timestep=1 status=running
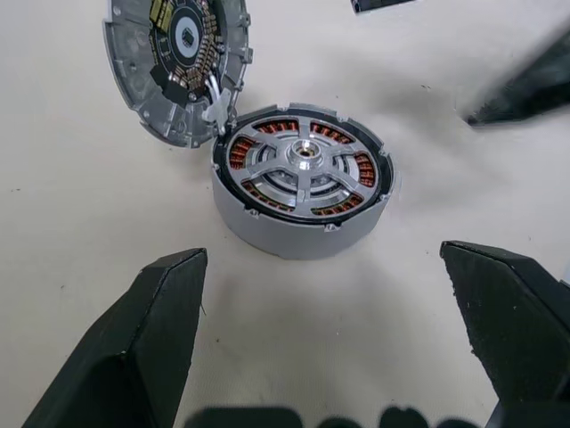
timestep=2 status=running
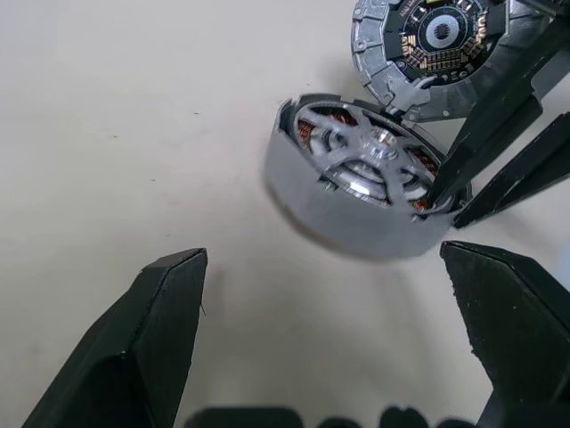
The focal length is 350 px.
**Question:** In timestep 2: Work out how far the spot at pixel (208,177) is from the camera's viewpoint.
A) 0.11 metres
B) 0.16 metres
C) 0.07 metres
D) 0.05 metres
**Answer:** B)

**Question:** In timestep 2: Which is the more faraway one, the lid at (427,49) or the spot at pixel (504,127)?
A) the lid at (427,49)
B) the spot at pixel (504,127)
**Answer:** A)

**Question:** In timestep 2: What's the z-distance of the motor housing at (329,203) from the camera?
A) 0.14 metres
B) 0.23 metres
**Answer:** A)

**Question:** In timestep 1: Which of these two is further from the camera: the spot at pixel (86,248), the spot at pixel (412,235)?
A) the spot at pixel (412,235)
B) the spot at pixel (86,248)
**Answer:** A)

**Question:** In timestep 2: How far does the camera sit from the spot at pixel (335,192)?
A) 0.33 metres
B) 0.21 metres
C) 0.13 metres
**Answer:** C)

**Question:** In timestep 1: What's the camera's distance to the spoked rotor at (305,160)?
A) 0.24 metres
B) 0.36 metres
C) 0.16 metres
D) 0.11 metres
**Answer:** C)

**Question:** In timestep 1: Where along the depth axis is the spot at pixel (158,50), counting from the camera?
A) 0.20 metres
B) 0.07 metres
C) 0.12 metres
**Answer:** C)

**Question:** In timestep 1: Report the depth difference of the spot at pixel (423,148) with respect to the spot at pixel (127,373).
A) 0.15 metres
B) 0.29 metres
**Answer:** A)

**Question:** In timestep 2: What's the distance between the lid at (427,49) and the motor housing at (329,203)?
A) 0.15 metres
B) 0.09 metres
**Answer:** B)

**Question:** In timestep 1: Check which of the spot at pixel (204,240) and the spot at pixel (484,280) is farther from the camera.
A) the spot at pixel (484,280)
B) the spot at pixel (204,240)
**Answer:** B)

